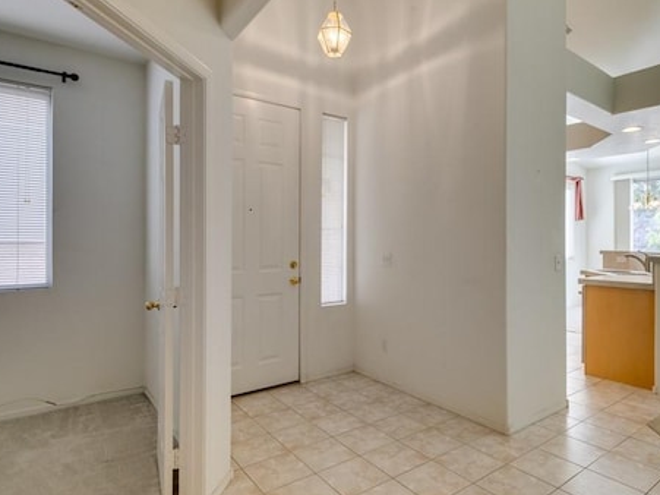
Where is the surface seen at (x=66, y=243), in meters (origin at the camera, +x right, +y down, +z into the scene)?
(-2.00, -0.03, 3.42)

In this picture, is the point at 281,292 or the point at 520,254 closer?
the point at 520,254

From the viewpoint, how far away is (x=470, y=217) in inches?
108

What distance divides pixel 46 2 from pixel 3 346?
2.36m

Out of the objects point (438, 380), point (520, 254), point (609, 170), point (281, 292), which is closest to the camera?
point (520, 254)

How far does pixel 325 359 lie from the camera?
382 cm

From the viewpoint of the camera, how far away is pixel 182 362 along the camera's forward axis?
2.00m

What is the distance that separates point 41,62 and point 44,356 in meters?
2.21

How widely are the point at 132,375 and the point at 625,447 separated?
3.67m

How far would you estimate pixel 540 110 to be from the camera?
8.75ft

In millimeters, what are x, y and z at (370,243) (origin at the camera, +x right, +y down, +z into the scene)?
(395, -36, 3744)

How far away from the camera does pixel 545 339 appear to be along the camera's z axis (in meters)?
2.75

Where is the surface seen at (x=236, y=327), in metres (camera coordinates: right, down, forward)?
(-0.73, 0.63, 3.40)

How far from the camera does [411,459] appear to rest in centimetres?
234

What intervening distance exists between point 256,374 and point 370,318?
1084mm

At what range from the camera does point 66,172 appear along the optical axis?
3.39 m

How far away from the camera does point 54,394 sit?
3385 millimetres

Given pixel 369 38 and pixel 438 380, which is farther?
pixel 369 38

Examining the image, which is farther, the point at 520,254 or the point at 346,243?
the point at 346,243

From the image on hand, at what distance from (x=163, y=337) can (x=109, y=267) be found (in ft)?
6.00

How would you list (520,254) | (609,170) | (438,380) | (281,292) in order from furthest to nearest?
(609,170) > (281,292) > (438,380) > (520,254)

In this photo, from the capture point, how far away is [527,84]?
8.46 ft

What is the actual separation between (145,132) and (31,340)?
181 cm
